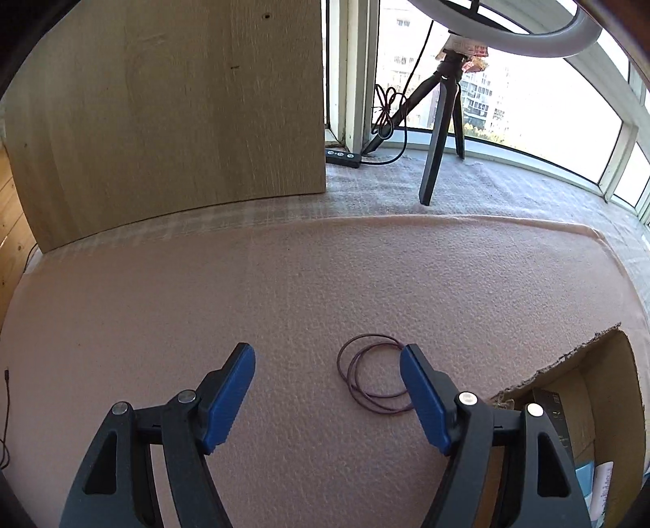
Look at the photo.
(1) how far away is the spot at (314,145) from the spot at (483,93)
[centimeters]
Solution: 38.1 centimeters.
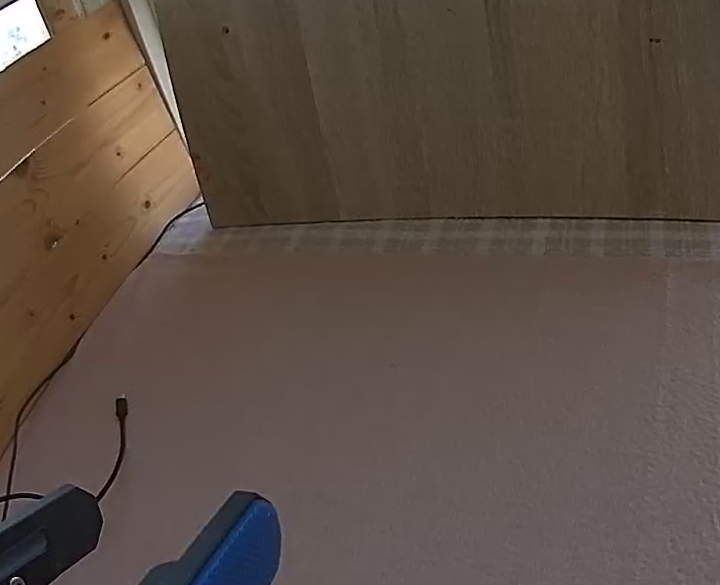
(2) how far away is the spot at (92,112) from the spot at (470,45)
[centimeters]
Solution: 42.2 centimeters.
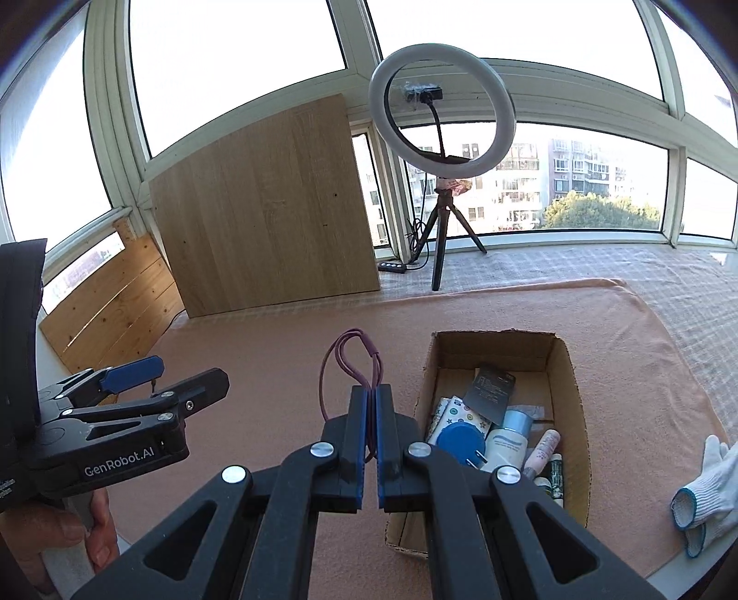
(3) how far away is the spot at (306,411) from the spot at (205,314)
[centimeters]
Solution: 49.5 centimeters.
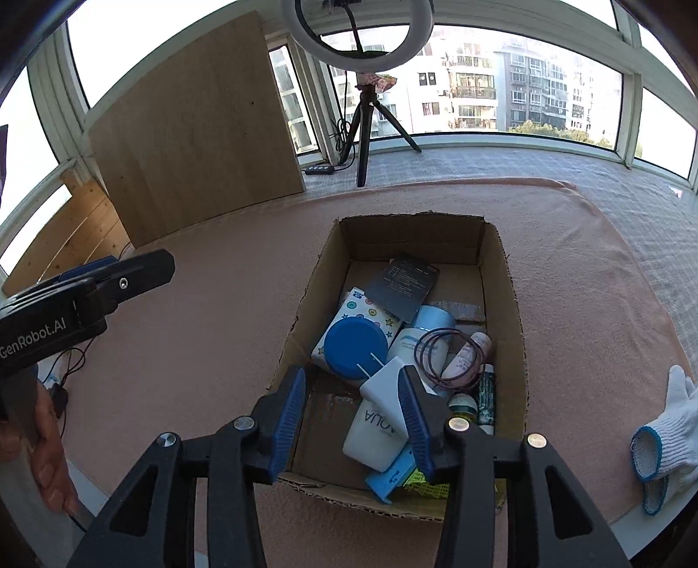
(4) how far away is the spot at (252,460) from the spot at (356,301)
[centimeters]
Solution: 18.2 centimeters.
